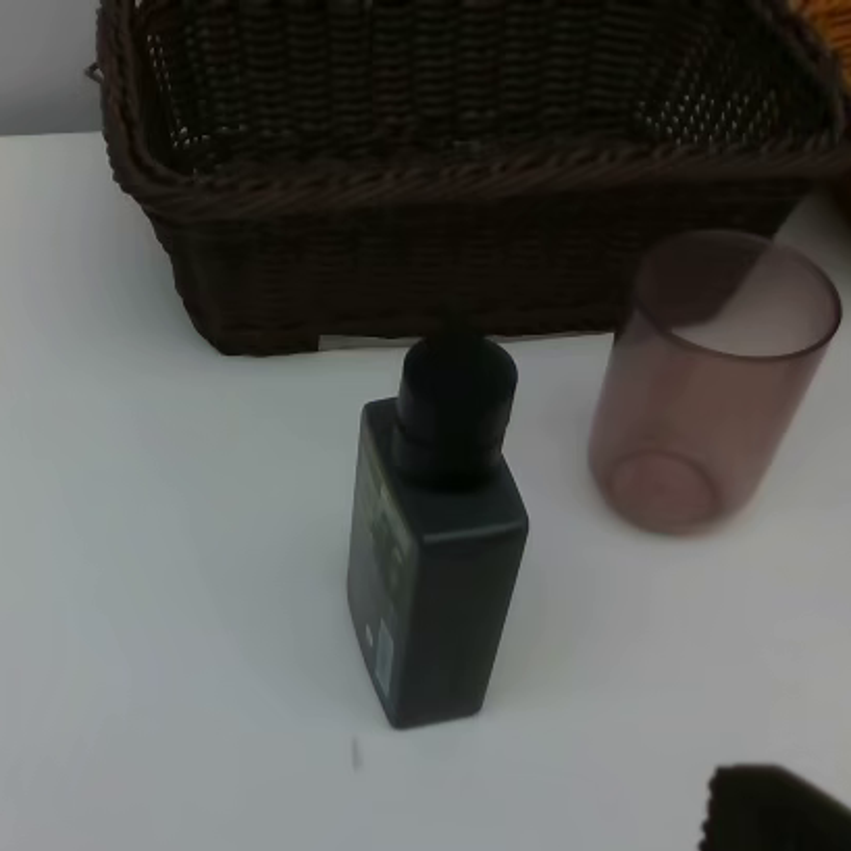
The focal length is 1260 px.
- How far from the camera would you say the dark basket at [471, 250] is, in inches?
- 19.8in
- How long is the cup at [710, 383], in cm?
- 11.2cm
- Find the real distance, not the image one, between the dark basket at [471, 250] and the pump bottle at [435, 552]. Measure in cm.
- 18.9cm
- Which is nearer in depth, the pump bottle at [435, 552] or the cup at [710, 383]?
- The pump bottle
